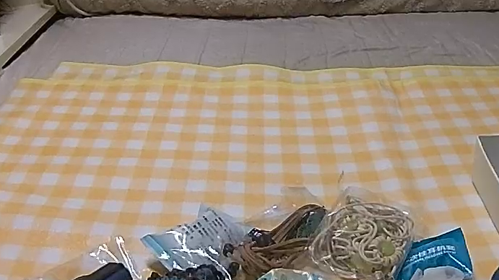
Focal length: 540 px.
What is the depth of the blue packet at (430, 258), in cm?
42.1
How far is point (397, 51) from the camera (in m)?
0.841
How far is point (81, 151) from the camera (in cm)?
54.9
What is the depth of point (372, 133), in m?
0.626
